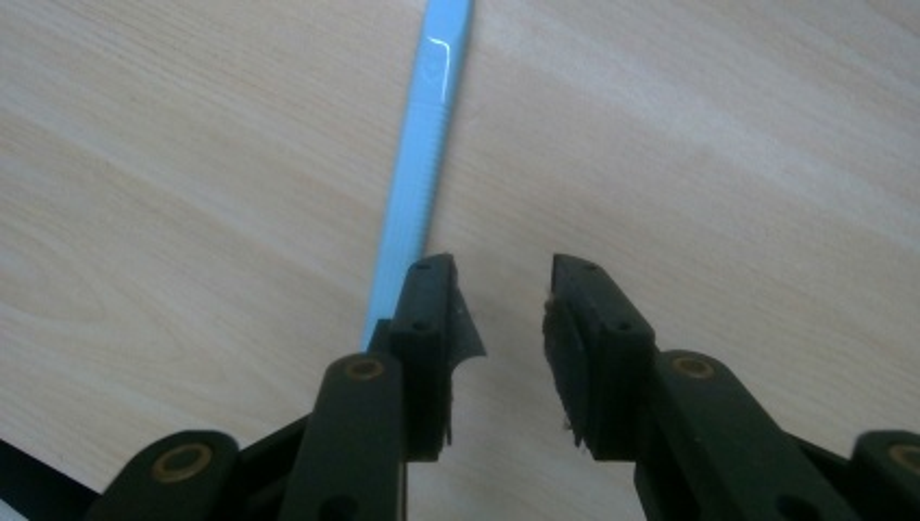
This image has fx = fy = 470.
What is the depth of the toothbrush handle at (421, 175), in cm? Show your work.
Physical size ~ 1.4 cm
Endpoints: (393, 169), (438, 179)
Size in the image = sqrt((438 - 393)**2 + (179 - 169)**2) = 46 px
Distance from the camera = focal length * physical size / size in the image = 470 * 1.4 / 46 = 14.3 cm
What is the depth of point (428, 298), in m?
0.08
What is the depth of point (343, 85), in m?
0.14
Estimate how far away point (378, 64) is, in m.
0.14
